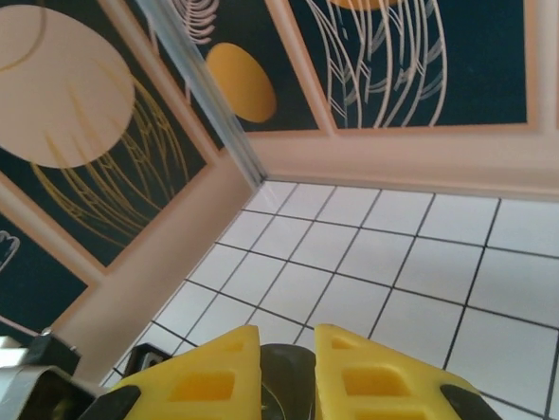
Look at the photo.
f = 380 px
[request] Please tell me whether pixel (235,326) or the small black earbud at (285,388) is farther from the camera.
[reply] Checking pixel (235,326) against the small black earbud at (285,388), the farther from the camera turns out to be pixel (235,326).
